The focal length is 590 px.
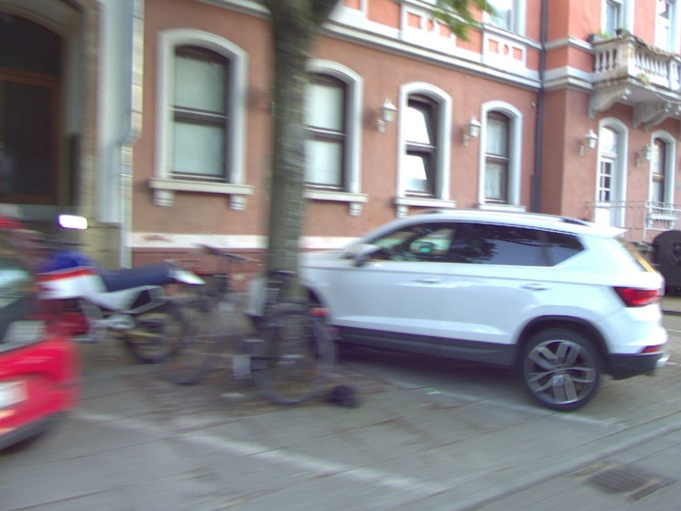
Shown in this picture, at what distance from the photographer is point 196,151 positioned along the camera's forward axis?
953cm

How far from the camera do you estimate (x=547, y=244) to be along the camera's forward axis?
16.6 feet

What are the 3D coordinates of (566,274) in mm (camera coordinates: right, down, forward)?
(1936, 157, 4894)

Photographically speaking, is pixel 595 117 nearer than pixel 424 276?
No

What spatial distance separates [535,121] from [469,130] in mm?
2444

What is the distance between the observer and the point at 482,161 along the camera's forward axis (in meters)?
12.6

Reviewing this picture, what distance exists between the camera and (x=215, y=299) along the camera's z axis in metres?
5.20

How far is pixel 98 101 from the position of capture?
848 cm

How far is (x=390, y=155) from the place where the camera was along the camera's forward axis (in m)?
11.3

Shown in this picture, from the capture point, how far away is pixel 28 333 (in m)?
3.40

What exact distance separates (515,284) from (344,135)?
6456 mm

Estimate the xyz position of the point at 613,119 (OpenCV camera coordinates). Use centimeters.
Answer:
(678, -326, 1408)

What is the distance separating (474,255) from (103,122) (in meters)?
5.89

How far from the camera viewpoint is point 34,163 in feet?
31.1

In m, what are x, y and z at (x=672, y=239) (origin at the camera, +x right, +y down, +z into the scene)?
(7.60, -0.34, 12.91)

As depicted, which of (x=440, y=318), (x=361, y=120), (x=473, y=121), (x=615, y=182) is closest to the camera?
(x=440, y=318)

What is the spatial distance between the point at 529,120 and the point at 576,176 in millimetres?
1685

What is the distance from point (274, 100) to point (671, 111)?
44.0ft

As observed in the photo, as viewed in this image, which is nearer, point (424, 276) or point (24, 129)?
point (424, 276)

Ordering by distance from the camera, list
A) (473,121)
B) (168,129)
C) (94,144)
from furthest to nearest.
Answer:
(473,121) → (168,129) → (94,144)

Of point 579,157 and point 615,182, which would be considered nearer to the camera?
point 579,157

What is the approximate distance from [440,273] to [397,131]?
21.2 feet

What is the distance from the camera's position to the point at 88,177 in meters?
8.47
